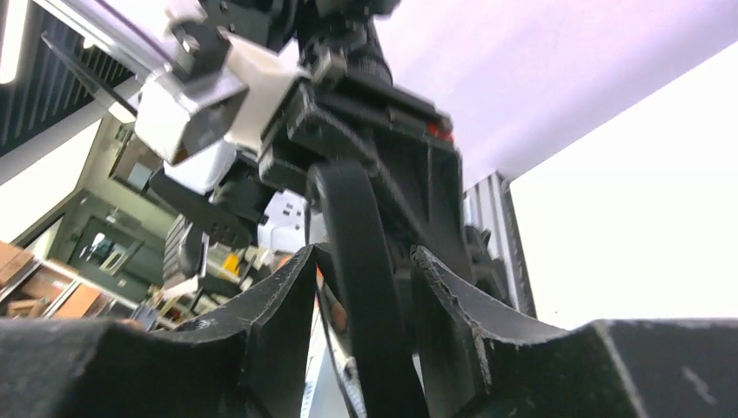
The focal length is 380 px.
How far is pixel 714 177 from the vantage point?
15.42 inches

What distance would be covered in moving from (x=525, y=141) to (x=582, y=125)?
0.302 ft

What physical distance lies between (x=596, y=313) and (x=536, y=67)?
379mm

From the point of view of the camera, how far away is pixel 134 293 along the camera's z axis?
4.793 meters

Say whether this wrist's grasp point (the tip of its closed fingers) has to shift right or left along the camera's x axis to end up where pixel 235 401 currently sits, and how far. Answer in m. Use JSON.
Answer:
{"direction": "left", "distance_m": 0.019}

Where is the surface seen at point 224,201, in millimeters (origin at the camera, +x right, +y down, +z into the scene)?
(-158, -10, 416)

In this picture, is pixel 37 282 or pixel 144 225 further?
pixel 144 225

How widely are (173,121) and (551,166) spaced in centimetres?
58.3

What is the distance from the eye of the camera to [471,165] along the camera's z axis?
716 millimetres

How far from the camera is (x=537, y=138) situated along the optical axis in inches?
25.94

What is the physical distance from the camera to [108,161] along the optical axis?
4.563m

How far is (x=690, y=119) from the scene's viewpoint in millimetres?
453

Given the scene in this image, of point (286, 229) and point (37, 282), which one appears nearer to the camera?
point (286, 229)

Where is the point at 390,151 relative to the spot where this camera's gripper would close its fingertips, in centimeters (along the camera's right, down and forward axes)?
(1.4, -4.9, 5.6)

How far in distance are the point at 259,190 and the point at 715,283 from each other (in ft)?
1.513

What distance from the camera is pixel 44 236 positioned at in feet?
13.844

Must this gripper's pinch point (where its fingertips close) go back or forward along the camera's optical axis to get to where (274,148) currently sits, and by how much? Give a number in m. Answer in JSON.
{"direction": "forward", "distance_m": 0.044}

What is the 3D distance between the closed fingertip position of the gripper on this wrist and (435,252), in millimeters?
56

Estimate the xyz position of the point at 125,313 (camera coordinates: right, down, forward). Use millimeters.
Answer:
(-2018, 866, 3119)

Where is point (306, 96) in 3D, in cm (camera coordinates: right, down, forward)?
(-2.8, -5.2, 17.2)

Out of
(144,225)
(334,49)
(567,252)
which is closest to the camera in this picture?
(334,49)

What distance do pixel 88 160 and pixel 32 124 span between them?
103.3 centimetres

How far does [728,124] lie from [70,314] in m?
3.566

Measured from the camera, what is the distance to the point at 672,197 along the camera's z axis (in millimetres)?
414

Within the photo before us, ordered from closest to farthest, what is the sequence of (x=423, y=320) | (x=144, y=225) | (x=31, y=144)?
(x=423, y=320)
(x=31, y=144)
(x=144, y=225)

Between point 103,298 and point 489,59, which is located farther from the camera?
point 103,298

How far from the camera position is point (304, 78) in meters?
0.181
